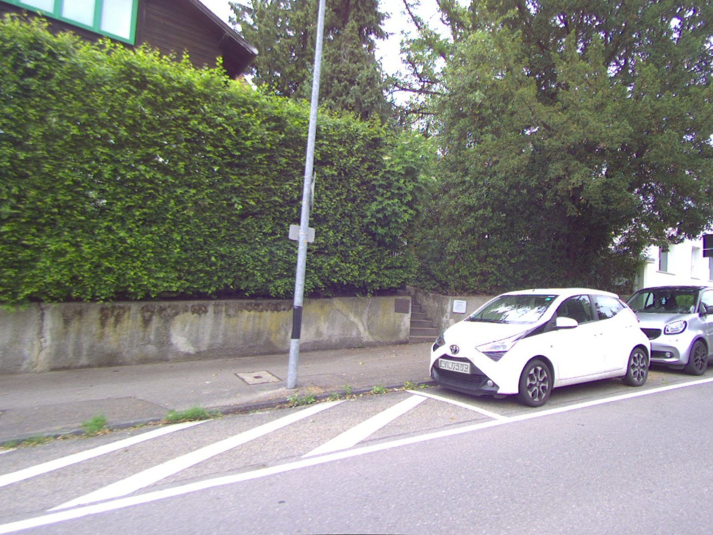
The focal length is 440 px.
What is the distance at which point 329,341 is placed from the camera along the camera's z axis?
30.1 feet

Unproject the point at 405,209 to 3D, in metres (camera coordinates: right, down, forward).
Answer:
(1.11, -1.27, 10.03)

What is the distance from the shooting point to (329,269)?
29.2 ft

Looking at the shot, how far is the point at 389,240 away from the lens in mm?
9844

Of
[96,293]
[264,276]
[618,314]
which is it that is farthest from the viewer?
[264,276]

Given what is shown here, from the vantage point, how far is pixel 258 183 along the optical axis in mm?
8069

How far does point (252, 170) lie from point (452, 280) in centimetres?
572

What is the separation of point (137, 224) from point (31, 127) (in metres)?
1.82

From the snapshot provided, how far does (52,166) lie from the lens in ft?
20.7

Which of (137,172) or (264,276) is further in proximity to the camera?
(264,276)

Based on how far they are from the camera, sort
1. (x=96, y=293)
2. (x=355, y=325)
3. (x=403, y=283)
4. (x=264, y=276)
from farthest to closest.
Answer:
(x=403, y=283) > (x=355, y=325) > (x=264, y=276) > (x=96, y=293)

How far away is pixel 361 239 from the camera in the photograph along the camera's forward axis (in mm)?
9376

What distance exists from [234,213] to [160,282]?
76.6 inches

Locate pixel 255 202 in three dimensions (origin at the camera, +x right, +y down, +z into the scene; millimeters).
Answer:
(-1863, -1154, 8075)

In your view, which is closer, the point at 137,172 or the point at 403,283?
the point at 137,172

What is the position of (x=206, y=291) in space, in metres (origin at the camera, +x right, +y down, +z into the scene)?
(-2.74, 0.42, 7.99)

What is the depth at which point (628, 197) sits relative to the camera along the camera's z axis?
8.96 m

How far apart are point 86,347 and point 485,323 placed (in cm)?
618

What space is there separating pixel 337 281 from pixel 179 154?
3.96 meters

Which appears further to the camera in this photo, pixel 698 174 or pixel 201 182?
pixel 698 174

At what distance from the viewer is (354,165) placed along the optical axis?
8.90 meters

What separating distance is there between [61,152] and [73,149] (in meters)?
0.17

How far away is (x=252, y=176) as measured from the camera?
7.98m
